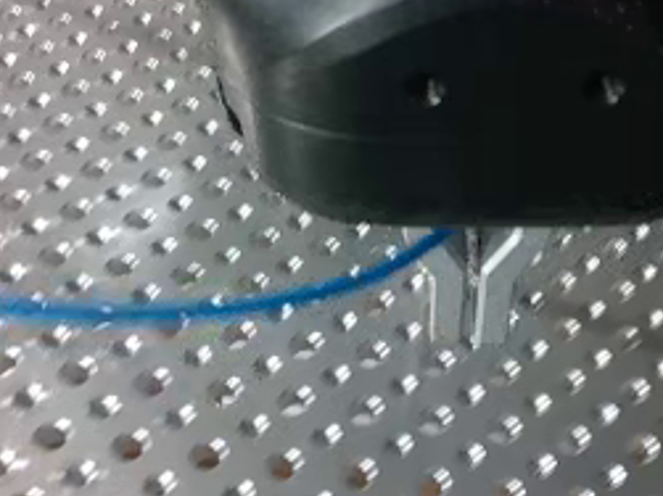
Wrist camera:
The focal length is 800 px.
farther from camera (the spot at (40, 64) vs the spot at (48, 331)): the spot at (40, 64)
farther from camera (the spot at (106, 159) vs the spot at (371, 333)): the spot at (106, 159)
farther from camera (the spot at (151, 222) vs the spot at (17, 375)): the spot at (151, 222)
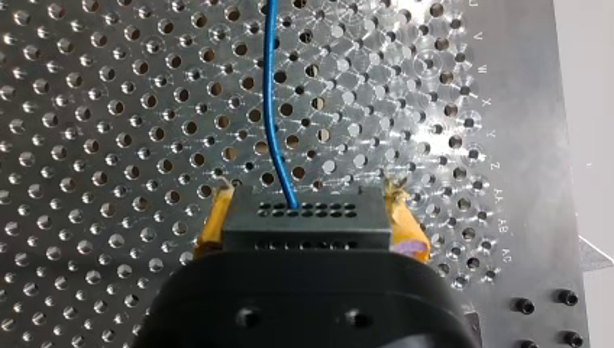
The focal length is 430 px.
farther from camera (the spot at (52, 110) vs the black rectangular connector at (312, 218)): the spot at (52, 110)
farther from camera (the spot at (480, 205) vs the spot at (259, 305)): the spot at (480, 205)
farther from camera (the spot at (320, 302) vs the spot at (584, 34)): the spot at (584, 34)
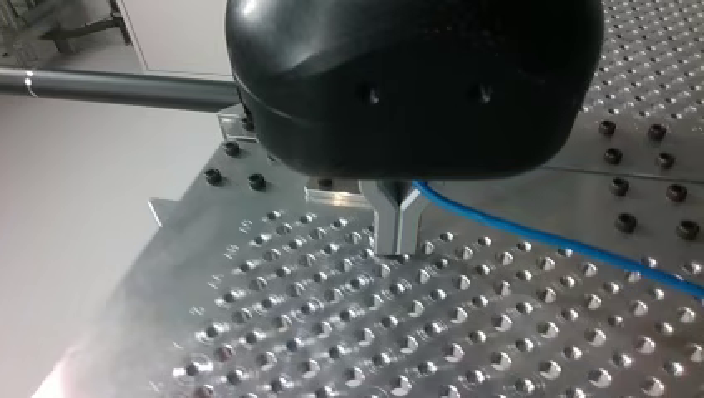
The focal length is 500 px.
farther from camera (the spot at (150, 63) vs the spot at (661, 57)): the spot at (150, 63)
farther from camera (the spot at (229, 370) vs the spot at (663, 208)): the spot at (663, 208)
farther from camera (the spot at (53, 97) vs the spot at (170, 24)): the spot at (170, 24)
